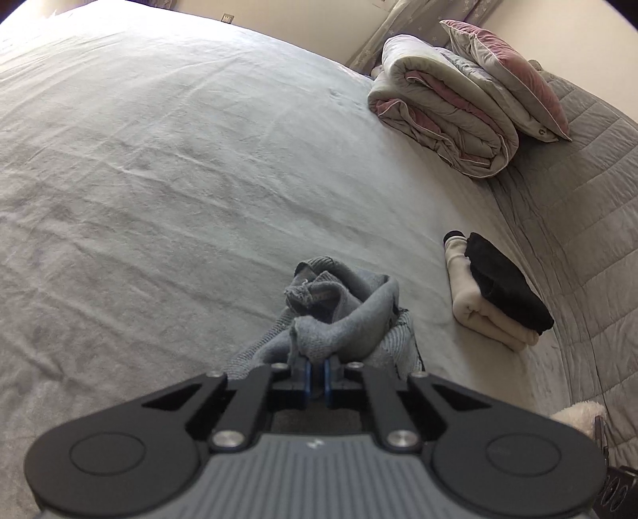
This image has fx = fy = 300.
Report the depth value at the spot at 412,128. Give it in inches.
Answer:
30.5 in
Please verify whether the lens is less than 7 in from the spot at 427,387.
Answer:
yep
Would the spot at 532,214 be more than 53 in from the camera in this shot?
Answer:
nope
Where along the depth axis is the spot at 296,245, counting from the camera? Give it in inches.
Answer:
13.5 in
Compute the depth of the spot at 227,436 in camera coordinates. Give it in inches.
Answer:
2.4 in
